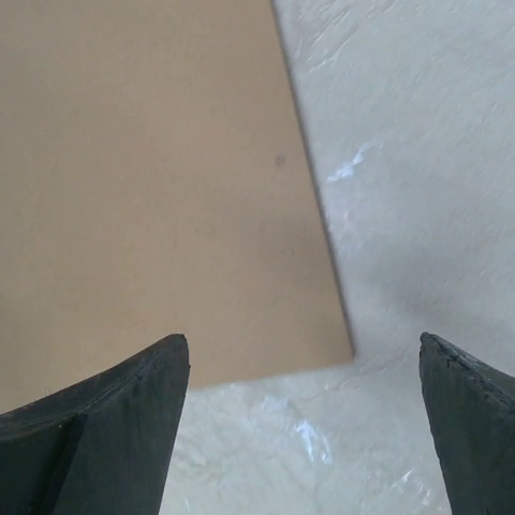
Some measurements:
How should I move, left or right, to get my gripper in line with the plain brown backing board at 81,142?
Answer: left
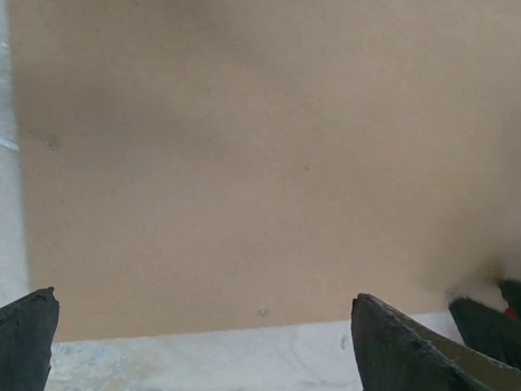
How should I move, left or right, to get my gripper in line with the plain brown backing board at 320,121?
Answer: right
